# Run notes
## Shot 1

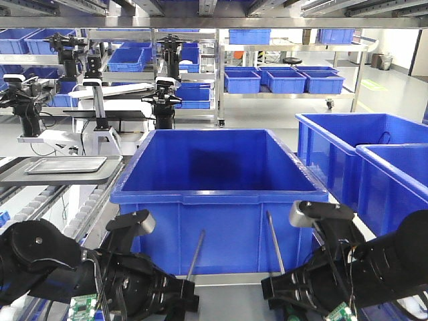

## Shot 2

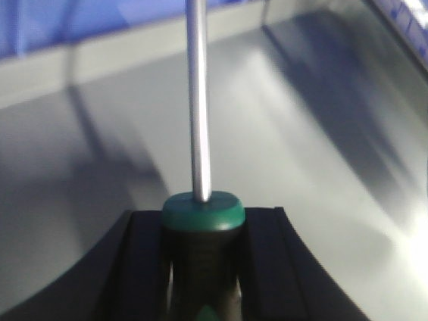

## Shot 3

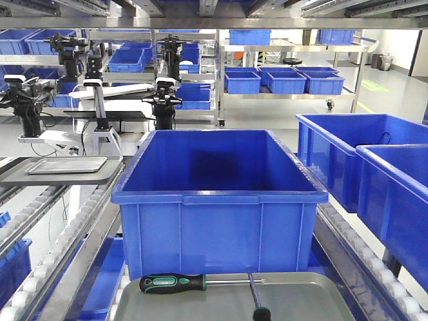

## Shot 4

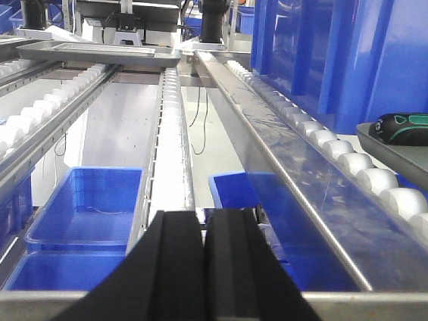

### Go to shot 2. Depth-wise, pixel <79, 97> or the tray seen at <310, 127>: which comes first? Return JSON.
{"answer": "pixel <79, 97>"}

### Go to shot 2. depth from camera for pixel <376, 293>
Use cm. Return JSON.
{"answer_cm": 20.9}

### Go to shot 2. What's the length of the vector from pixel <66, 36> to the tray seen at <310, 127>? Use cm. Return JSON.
{"answer_cm": 14.8}

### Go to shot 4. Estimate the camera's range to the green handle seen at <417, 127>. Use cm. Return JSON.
{"answer_cm": 34.9}

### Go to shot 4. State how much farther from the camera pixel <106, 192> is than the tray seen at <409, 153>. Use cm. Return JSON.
{"answer_cm": 93.3}

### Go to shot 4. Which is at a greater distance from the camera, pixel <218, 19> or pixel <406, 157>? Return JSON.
{"answer": "pixel <218, 19>"}

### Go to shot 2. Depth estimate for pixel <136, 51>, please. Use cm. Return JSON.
{"answer_cm": 19.1}

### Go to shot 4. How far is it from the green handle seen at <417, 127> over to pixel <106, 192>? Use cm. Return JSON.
{"answer_cm": 107.9}

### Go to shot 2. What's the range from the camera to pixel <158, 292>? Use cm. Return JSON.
{"answer_cm": 8.0}

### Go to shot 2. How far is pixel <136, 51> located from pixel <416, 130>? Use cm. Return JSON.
{"answer_cm": 21.1}

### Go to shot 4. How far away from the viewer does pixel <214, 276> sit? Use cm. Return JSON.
{"answer_cm": 8.0}

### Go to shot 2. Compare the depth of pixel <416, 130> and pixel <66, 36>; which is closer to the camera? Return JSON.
{"answer": "pixel <66, 36>"}

